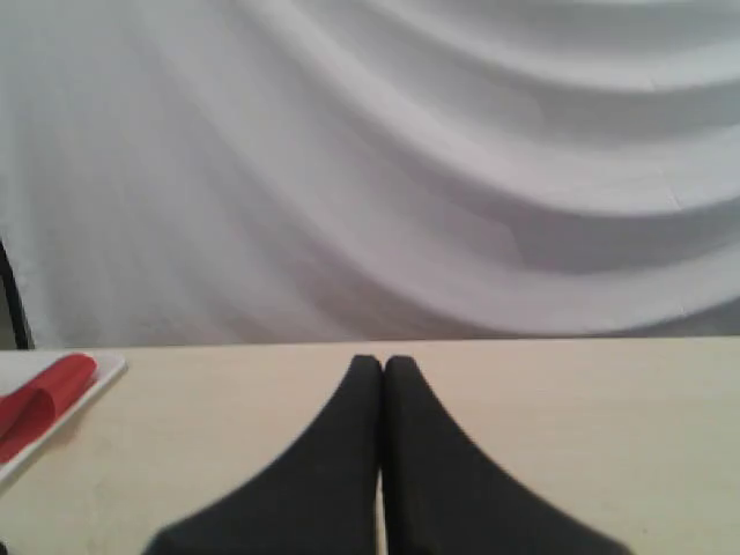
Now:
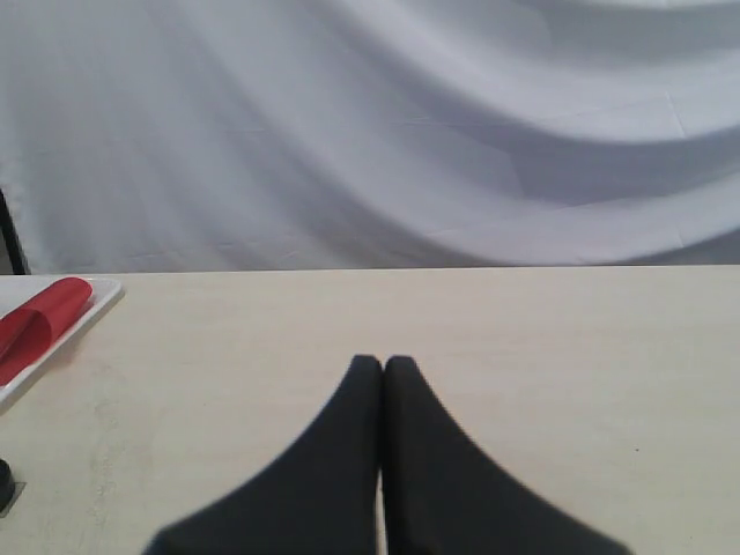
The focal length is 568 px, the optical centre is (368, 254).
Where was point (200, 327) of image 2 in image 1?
[201, 403]
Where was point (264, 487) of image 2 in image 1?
on the gripper
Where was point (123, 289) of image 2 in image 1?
[126, 365]
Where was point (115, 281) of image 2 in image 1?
[118, 356]
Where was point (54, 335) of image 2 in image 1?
[57, 413]
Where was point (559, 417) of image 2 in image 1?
[562, 496]
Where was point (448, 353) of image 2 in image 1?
hidden
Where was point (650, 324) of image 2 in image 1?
[652, 397]
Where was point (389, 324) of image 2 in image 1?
hidden
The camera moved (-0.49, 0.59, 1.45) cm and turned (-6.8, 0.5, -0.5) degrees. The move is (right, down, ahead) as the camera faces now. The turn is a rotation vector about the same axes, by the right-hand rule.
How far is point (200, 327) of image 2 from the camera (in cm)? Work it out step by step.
Match in image 1: (201, 403)
Lens distortion: small
With the camera's turn undone = (201, 403) rotated by (6.8, -0.5, 0.5) degrees = (199, 332)
Parallax in y = 332 - 327 = 5 px, too small to triangulate
Depth: about 60.1 cm
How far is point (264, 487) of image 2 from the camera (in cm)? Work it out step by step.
Match in image 1: it moves with the camera, so can't triangulate
Depth: about 6.8 cm
